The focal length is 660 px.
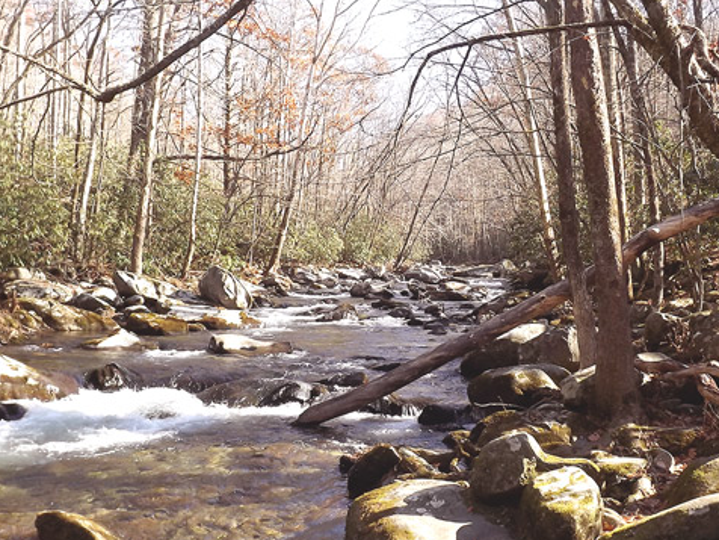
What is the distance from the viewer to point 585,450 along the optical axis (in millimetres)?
5084

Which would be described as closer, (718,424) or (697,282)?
(718,424)

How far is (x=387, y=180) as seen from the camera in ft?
13.1

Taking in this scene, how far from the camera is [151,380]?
9.07m

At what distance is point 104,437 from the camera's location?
6875mm

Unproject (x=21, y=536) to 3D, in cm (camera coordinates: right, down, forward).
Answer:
(-225, 178, 446)

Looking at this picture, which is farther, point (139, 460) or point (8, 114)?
point (8, 114)

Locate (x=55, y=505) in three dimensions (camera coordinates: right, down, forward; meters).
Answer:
(-2.30, 1.79, 5.06)

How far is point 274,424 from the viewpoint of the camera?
739 centimetres

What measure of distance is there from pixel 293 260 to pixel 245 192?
425 centimetres

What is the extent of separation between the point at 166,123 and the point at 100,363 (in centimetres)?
1535

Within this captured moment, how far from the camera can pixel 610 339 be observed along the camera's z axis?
5248 mm

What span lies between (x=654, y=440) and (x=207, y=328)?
33.9 ft

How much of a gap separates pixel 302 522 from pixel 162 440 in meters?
2.60

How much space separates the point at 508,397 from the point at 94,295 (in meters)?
10.1

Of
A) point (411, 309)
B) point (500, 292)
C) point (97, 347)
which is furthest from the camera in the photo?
point (500, 292)

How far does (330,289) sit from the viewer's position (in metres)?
23.9

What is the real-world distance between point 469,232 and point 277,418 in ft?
133

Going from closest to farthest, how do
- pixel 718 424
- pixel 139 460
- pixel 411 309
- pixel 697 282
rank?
pixel 718 424, pixel 139 460, pixel 697 282, pixel 411 309

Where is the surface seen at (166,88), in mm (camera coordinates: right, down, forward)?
(-5262, -4960, 18410)

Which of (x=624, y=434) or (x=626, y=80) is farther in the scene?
(x=626, y=80)

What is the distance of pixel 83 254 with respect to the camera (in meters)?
17.4

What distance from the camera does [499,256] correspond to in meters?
46.9
